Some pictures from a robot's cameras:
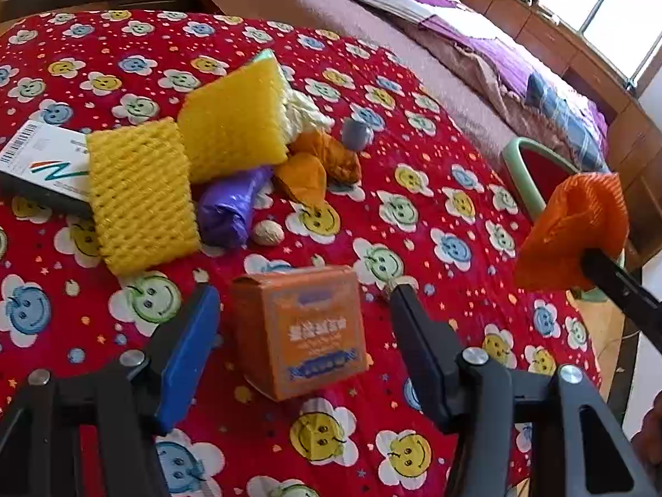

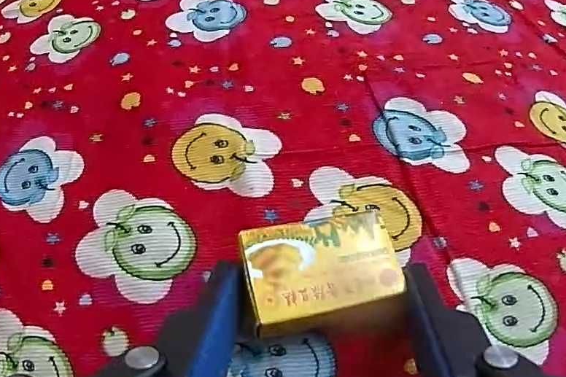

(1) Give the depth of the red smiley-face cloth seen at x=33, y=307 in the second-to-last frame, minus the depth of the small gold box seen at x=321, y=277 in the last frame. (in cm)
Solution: 2.2 cm
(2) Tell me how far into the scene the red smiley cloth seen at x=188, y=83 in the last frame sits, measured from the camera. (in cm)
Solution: approximately 17.6 cm
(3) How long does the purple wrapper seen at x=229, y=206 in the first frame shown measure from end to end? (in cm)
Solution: approximately 4.6 cm
